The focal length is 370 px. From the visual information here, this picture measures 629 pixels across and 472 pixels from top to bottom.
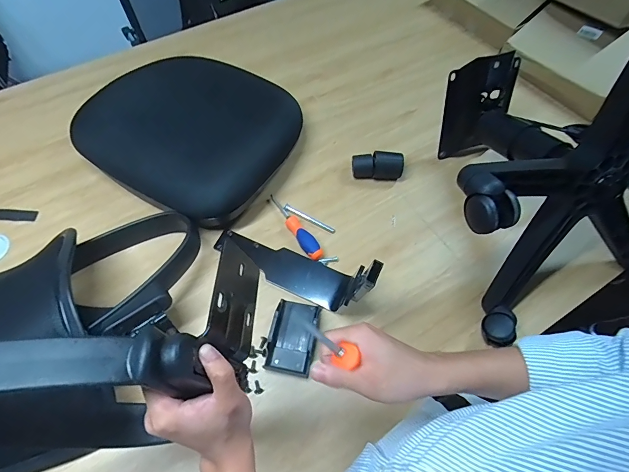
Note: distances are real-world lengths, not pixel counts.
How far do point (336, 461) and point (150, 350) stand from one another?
44.9 centimetres

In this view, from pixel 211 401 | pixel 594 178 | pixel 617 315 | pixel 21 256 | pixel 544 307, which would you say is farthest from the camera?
pixel 617 315

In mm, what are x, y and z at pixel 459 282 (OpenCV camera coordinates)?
(283, 91, 715)

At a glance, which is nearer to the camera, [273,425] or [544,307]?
[273,425]

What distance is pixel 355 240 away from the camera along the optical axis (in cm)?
76.5

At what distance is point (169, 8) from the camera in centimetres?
132.7

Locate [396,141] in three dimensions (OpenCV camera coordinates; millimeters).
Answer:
(212, -245, 951)

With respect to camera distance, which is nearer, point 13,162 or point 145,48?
point 13,162

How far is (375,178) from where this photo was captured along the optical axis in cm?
83.7

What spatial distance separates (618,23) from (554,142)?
0.570m

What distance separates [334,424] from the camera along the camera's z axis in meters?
0.611

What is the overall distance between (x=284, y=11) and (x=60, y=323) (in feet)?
3.570

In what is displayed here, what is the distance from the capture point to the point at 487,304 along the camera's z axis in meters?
0.699

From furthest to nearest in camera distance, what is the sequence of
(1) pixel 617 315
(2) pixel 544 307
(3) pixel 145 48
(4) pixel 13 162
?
(1) pixel 617 315, (3) pixel 145 48, (4) pixel 13 162, (2) pixel 544 307

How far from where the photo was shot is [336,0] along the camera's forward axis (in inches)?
44.91

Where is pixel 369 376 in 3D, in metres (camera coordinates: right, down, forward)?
(0.052, 0.133, 0.348)

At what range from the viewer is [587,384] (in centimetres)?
37.9

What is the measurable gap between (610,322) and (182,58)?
1.707 metres

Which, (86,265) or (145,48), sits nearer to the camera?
(86,265)

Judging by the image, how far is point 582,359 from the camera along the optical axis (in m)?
0.378

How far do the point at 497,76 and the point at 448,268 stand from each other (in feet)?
1.324

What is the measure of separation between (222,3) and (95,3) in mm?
982

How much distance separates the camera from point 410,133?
0.976 metres
